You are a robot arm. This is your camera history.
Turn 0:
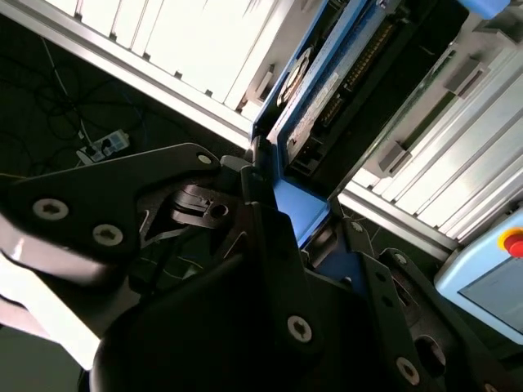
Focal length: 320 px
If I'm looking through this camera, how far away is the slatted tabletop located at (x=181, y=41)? 35.2 cm
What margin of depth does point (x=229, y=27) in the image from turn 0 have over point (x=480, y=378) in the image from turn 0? 26.0 cm
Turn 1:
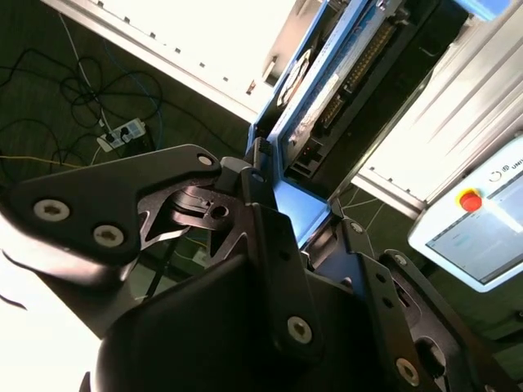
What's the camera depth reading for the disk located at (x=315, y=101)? 13.9 cm
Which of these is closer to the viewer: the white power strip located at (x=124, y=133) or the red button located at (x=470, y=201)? The red button
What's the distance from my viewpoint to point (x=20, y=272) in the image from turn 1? 6.4 cm
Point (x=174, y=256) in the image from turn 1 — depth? 175.7 cm
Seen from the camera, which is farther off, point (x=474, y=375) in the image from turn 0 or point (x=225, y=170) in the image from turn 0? Point (x=225, y=170) in the image from turn 0
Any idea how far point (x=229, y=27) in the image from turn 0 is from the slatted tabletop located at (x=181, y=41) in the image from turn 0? 5.6 cm
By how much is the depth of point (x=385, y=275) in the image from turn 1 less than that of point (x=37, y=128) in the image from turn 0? 119.0 cm
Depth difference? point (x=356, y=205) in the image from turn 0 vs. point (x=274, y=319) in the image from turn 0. 37.8 cm
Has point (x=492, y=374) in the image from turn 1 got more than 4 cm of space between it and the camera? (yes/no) Yes
